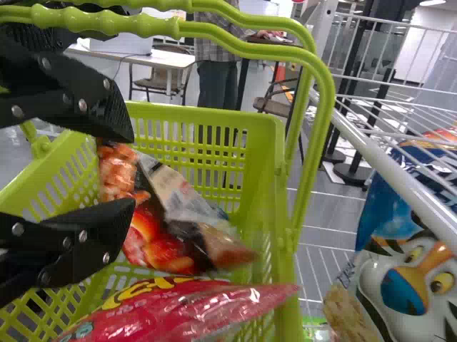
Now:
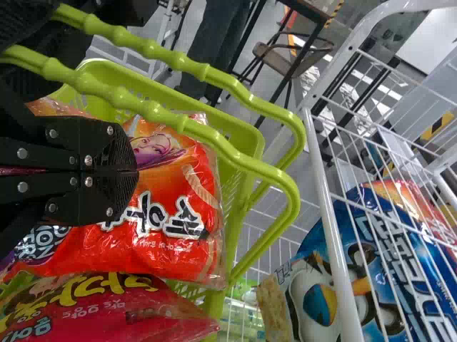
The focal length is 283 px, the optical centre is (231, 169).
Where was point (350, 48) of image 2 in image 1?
[330, 11]
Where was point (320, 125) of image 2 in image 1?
[341, 155]
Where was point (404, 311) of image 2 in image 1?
out of view
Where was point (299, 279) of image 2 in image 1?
[367, 272]
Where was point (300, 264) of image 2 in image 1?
[362, 255]
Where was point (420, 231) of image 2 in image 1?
out of view
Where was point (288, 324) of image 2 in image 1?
[373, 331]
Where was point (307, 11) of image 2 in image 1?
hidden
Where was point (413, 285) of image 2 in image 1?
out of view
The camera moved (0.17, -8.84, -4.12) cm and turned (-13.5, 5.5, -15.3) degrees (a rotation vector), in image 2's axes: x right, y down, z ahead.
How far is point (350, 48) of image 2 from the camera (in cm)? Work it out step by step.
In image 1: (330, 11)
Lens distortion: small
Without the rotation = (330, 11) rotated by (13.5, -5.5, 15.3) degrees = (366, -47)
Disparity in y = -47 - 48 = -95 px
Pixels from centre = -47 - 169 = -216 px
Depth = (focal length · move down - pixels from centre · move ahead) / disparity = (283 · (-8.84) - (-216) · (-4.12)) / (-95) = (-2501.72 - 889.92) / (-95) = -3391.64 / (-95) = 35.7 cm
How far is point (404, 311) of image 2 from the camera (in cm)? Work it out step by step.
In image 1: out of view, so can't triangulate
Depth ≈ 30.3 cm
